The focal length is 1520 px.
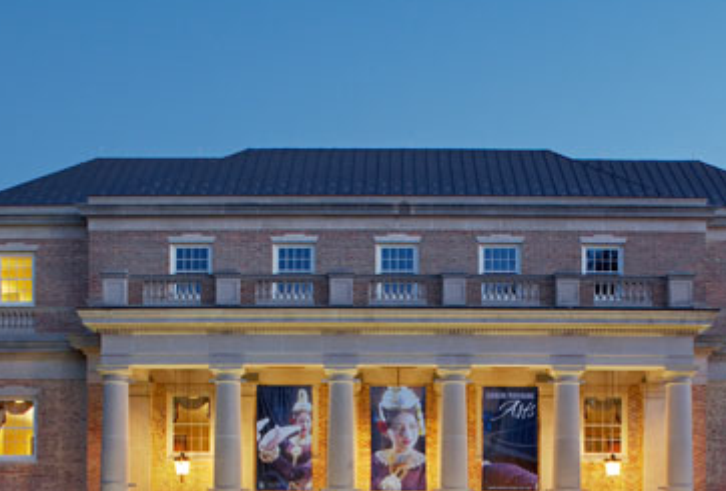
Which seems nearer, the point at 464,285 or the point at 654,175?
the point at 464,285

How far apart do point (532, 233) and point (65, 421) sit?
1577 centimetres

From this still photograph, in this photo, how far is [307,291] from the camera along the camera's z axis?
45545mm

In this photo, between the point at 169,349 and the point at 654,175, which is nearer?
the point at 169,349

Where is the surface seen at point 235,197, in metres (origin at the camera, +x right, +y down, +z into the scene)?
(-4.00, -1.51, 47.76)

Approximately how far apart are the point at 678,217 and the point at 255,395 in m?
14.3

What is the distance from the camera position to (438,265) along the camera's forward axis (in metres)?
48.1

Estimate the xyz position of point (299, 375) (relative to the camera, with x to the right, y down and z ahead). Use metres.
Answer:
(-1.96, 4.05, 47.28)

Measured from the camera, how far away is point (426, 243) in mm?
48211

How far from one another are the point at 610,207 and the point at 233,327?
12.6m

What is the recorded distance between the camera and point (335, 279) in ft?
146

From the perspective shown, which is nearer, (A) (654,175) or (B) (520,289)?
(B) (520,289)

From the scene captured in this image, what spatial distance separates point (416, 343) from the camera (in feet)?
145

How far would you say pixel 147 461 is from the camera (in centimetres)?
4681

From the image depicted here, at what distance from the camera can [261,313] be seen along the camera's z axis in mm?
43928

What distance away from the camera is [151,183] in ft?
169

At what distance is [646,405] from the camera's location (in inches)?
1806

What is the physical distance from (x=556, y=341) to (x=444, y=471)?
499cm

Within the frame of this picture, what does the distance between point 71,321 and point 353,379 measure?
977 centimetres

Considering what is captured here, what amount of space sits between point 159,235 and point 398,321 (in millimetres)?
8804

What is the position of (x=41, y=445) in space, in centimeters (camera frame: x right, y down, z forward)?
(-1000, 623, 4735)
